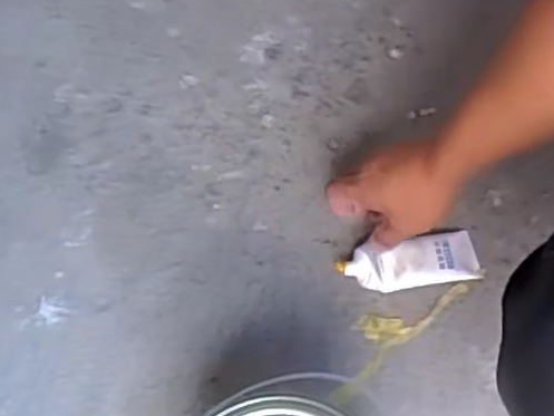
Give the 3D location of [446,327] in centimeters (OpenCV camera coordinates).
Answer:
(15.6, 11.0, 65.8)

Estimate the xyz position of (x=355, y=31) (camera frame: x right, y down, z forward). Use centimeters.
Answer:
(8.4, -18.4, 79.4)

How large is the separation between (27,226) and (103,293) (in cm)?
10.4

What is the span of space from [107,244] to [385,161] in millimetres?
293

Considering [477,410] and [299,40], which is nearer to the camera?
[477,410]

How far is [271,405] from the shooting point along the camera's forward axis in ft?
1.592

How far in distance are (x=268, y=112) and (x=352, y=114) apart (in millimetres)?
86

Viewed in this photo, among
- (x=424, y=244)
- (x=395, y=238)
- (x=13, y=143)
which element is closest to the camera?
(x=395, y=238)

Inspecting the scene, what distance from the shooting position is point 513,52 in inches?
17.31

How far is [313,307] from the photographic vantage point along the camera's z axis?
672 millimetres

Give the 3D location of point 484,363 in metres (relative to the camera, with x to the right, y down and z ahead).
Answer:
(0.189, 0.141, 0.644)

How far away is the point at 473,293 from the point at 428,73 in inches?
9.49

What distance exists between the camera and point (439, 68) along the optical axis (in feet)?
2.509

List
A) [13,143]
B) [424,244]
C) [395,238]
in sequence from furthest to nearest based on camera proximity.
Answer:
1. [13,143]
2. [424,244]
3. [395,238]

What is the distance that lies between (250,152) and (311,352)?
0.215m

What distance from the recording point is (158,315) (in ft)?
2.270

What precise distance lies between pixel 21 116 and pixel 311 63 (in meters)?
0.299

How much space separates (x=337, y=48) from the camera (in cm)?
78.7

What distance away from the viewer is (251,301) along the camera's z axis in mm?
683

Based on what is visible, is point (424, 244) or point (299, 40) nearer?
point (424, 244)

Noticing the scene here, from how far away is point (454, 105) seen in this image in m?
0.735

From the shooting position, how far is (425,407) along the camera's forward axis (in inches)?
25.03

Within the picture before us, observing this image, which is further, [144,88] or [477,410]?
[144,88]
